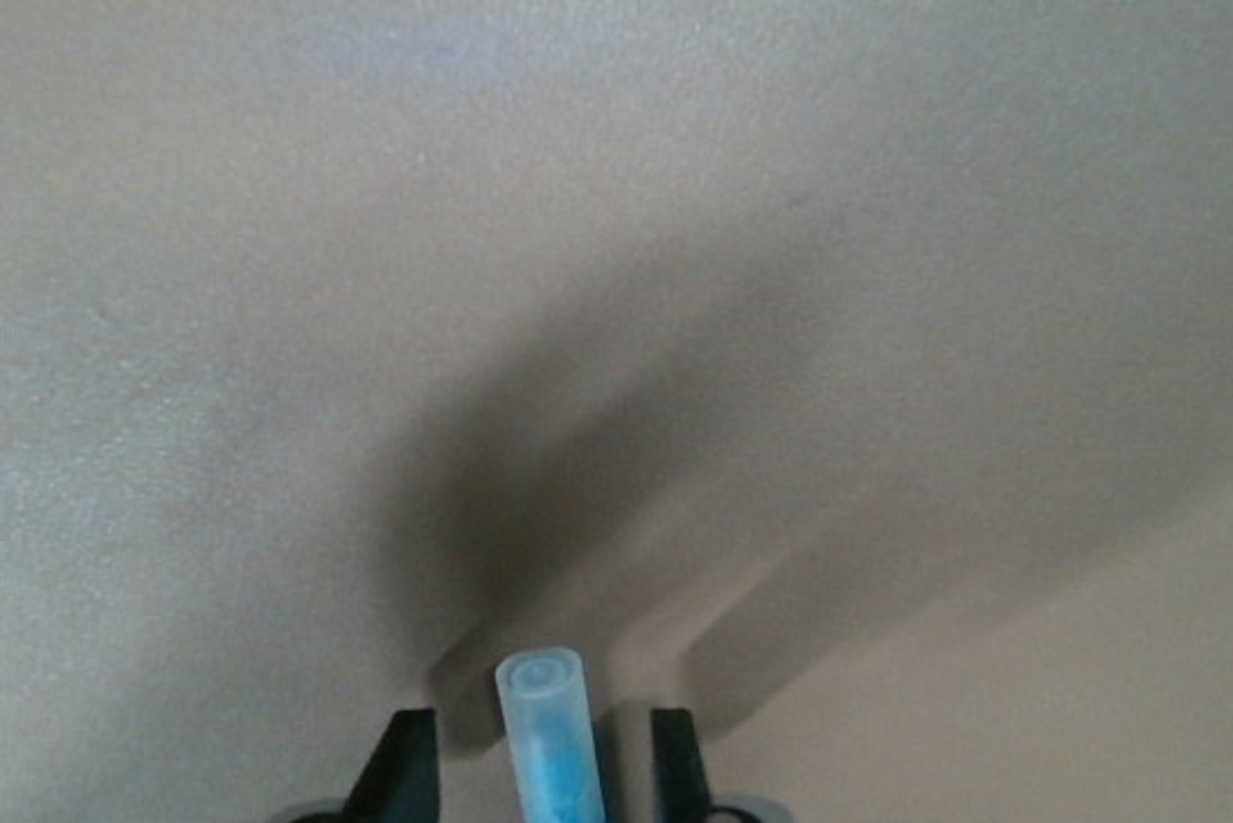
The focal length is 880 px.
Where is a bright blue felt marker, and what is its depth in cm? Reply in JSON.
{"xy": [542, 682], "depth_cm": 15.4}
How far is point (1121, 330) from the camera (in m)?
0.152
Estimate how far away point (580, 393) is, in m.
0.149
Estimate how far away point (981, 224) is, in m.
0.144
